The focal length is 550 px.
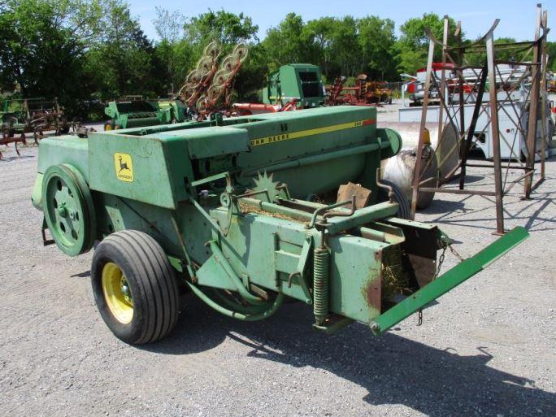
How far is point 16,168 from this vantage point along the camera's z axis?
1429 centimetres

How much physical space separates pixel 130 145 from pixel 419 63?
55.7m

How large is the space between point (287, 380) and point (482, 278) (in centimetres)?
268

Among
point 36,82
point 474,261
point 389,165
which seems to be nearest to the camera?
point 474,261

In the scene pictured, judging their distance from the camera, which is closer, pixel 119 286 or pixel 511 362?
pixel 511 362

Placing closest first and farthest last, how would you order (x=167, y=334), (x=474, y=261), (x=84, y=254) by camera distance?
(x=474, y=261) < (x=167, y=334) < (x=84, y=254)

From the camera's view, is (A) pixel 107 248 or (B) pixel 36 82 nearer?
(A) pixel 107 248

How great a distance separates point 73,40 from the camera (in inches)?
1192

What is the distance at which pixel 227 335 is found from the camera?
14.6ft

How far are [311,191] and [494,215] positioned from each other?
147 inches

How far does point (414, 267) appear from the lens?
3.67 metres

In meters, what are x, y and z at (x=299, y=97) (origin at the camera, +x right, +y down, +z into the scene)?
(0.60, -3.07, 15.27)

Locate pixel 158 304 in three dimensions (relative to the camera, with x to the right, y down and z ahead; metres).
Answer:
(-0.89, 0.72, 4.07)

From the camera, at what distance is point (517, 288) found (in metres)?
5.20

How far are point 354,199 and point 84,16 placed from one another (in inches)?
1256

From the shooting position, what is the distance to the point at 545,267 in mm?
5712

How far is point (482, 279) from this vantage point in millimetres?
5458

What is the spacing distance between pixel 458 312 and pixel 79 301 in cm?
352

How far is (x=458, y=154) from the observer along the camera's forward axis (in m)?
9.35

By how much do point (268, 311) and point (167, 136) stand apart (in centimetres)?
143

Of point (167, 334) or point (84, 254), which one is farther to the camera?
point (84, 254)

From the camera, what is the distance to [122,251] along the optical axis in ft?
13.6

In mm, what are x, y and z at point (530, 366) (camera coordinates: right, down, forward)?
(1761, 1100, 3823)
